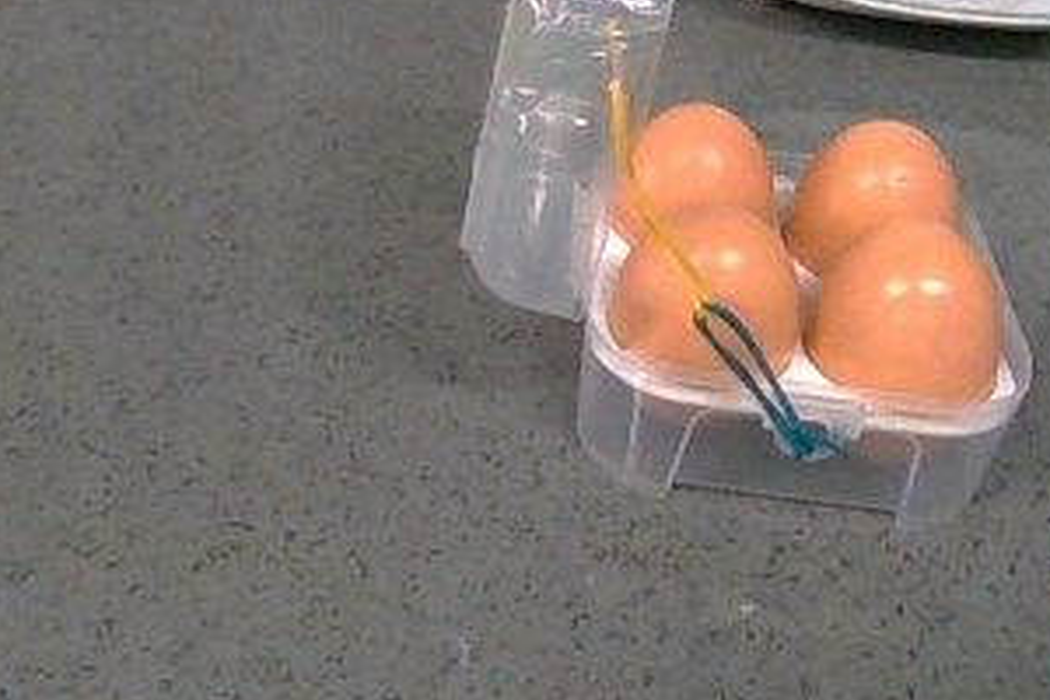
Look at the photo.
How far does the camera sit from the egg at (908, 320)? 30.6 cm
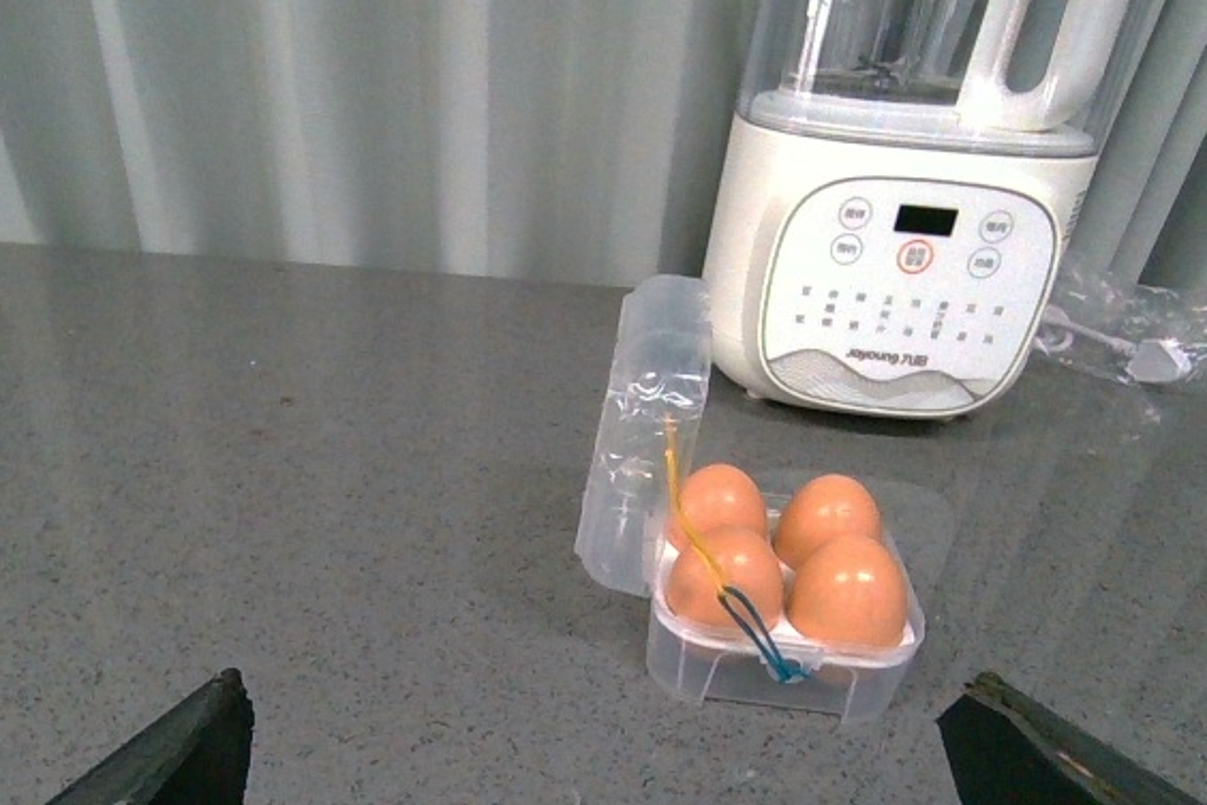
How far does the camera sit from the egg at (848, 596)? 30.5 cm
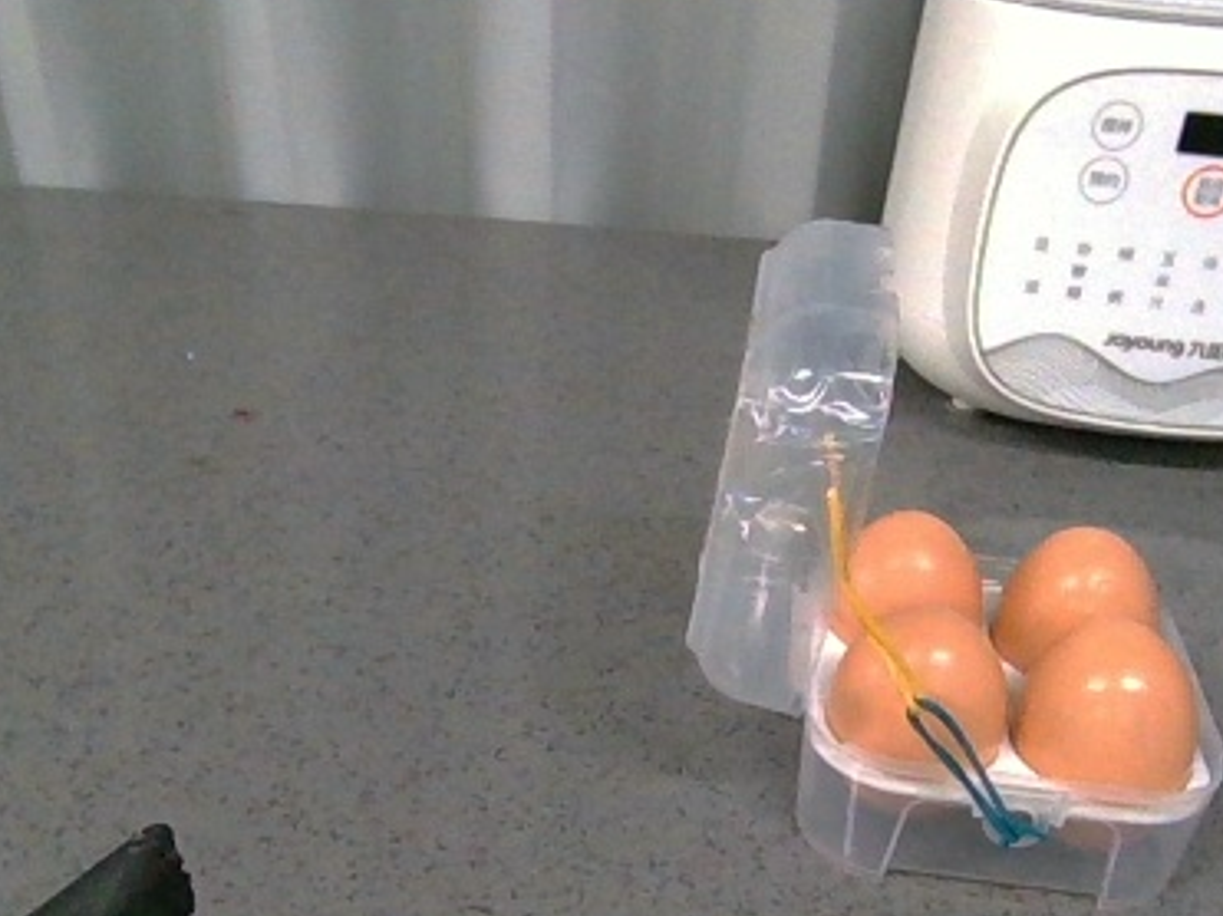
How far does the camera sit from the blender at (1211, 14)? 45.4 cm
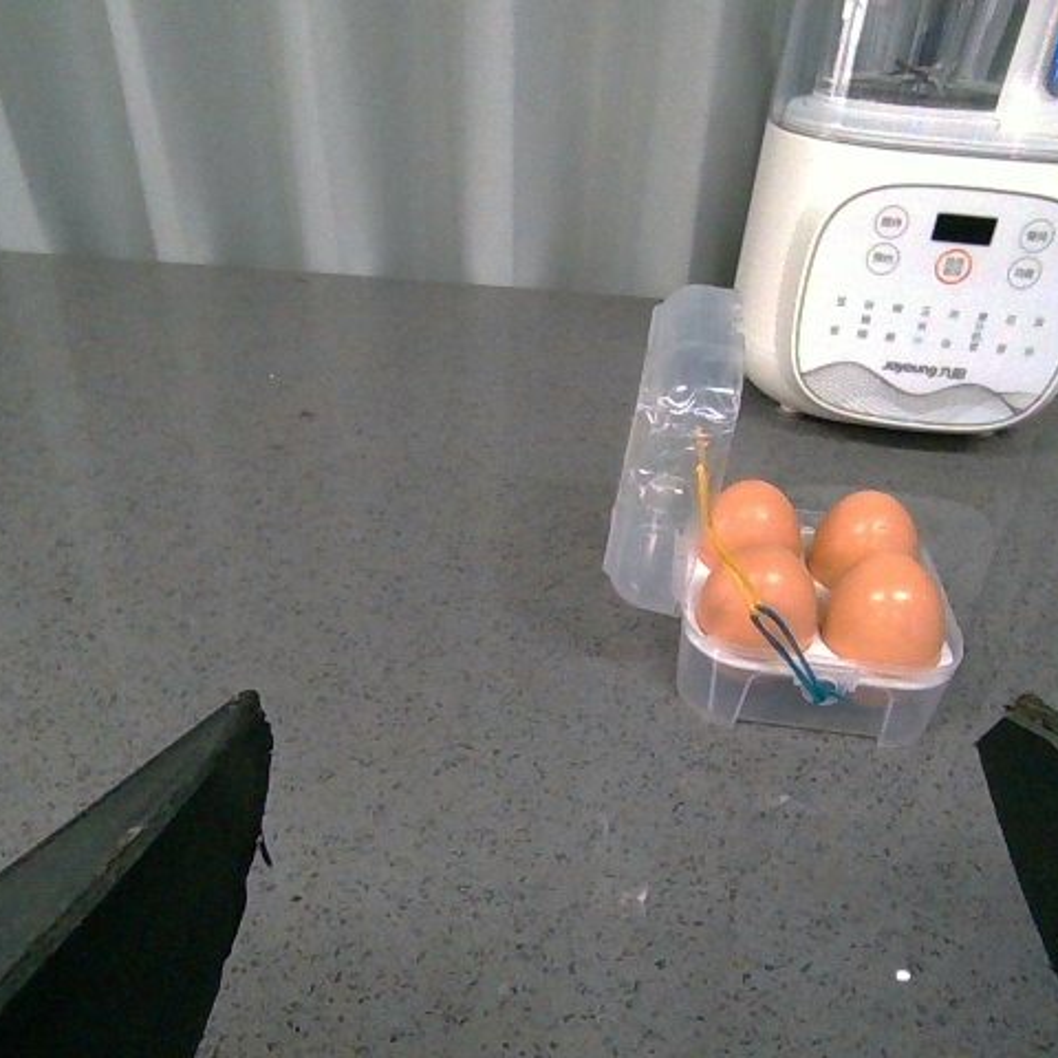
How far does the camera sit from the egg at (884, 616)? 30.6 cm
